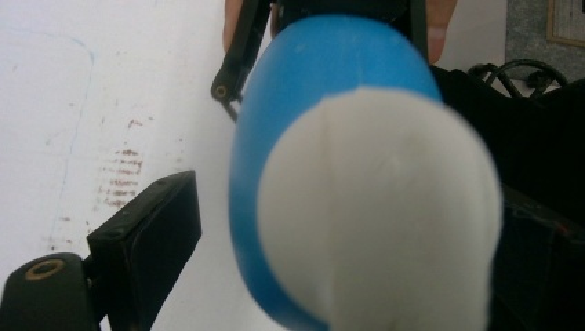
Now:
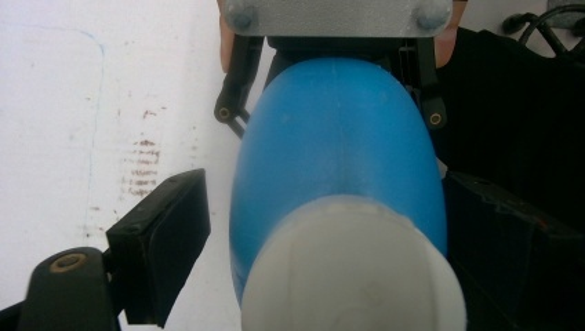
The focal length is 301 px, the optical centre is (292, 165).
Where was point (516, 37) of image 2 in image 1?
[483, 80]
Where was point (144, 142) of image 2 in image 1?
[126, 152]
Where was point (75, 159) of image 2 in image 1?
[49, 165]
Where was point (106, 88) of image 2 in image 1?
[92, 96]
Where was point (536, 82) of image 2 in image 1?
[503, 116]
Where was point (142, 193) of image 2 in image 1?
[120, 204]
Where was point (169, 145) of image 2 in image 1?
[152, 156]
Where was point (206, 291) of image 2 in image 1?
[179, 313]
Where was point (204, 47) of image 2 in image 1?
[197, 63]
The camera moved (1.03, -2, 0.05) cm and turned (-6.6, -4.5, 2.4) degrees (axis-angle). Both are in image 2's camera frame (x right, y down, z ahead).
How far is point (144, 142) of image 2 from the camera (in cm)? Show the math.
Match in image 1: (126, 152)
Lens distortion: small
Corrected for the turn = (126, 152) rotated by (6.6, 4.5, -2.4) degrees = (153, 124)
Parallax in y = 124 - 142 = -18 px
Pixels from centre = 124 - 165 = -41 px
Depth = (focal length * move down - pixels from centre * move ahead) / parallax = (301 * (-2) - (-41) * 0.05) / (-18) = (-602 - (-2.05)) / (-18) = -599.95 / (-18) = 33.3 cm
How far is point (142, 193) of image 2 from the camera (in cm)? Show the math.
Match in image 1: (120, 204)
Lens distortion: small
Corrected for the turn = (120, 204) rotated by (6.6, 4.5, -2.4) degrees = (152, 175)
Parallax in y = 175 - 193 = -18 px
Pixels from centre = 175 - 165 = 10 px
Depth = (focal length * move down - pixels from centre * move ahead) / parallax = (301 * (-2) - 10 * 0.05) / (-18) = (-602 - 0.5) / (-18) = -602.5 / (-18) = 33.5 cm
